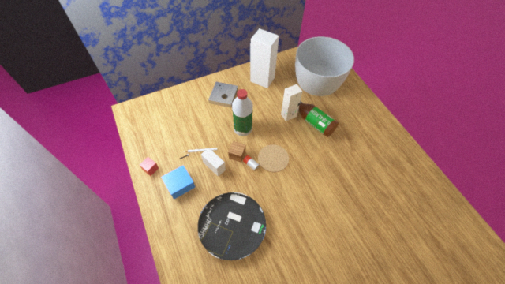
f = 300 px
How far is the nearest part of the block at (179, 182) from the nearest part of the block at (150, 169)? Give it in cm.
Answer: about 5 cm
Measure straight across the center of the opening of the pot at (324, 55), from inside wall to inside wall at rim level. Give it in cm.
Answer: about 19 cm
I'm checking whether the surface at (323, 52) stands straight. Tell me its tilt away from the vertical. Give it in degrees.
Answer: about 10 deg
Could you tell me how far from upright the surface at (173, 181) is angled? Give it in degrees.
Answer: about 90 deg
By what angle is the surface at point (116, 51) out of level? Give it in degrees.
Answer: about 90 deg
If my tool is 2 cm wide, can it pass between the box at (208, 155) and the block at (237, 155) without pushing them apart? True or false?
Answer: true
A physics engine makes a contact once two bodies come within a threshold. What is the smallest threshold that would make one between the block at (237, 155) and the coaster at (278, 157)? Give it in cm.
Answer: about 4 cm
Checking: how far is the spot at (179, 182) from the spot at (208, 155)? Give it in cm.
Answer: about 12 cm
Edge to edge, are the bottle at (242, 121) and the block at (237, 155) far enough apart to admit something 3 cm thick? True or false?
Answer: true
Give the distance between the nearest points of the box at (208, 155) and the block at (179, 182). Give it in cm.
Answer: about 6 cm
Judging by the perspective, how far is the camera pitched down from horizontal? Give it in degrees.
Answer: about 58 deg
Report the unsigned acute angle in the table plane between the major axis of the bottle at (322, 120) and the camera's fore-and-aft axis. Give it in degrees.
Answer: about 46 deg
